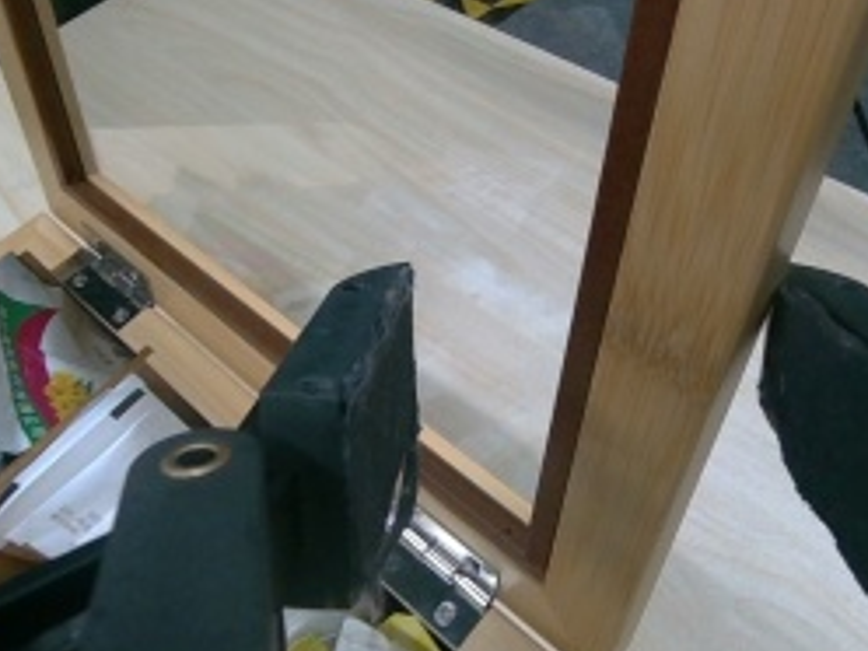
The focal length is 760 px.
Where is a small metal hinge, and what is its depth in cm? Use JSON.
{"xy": [439, 575], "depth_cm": 17.0}
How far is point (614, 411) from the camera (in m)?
0.115
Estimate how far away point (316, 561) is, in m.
0.073
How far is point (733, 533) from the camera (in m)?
0.241
